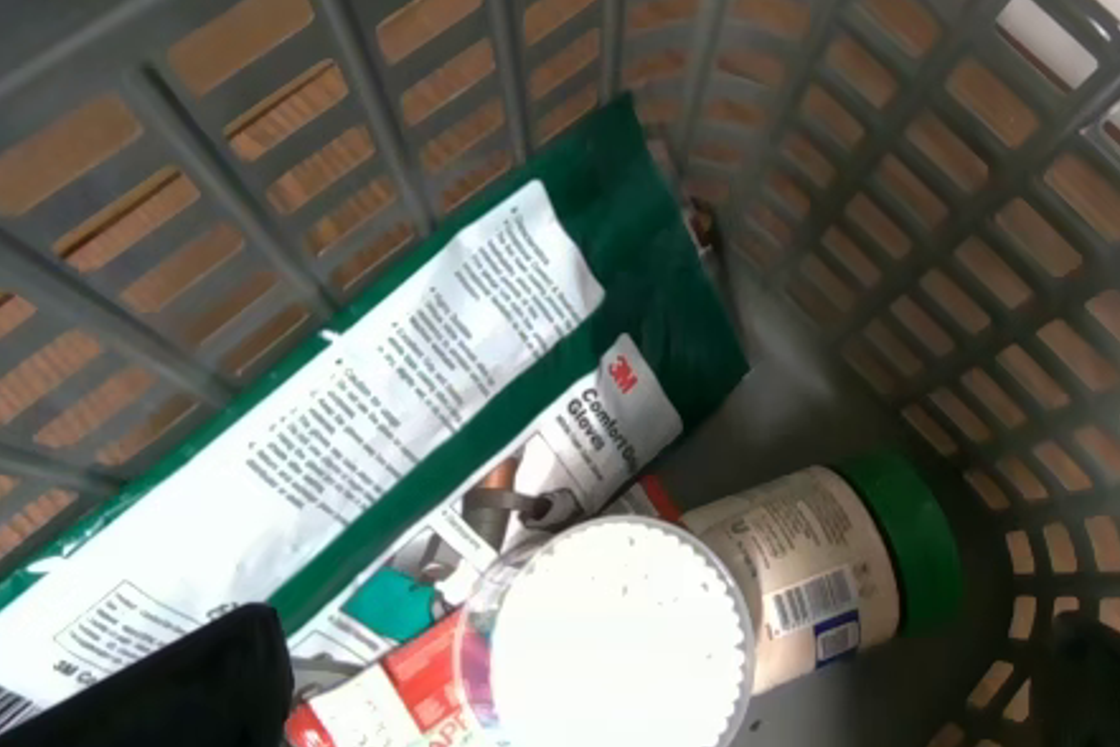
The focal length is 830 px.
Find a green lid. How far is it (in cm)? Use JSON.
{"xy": [897, 499], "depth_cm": 28.6}
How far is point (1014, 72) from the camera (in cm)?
20.1
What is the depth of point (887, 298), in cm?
30.0
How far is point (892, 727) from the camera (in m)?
0.317
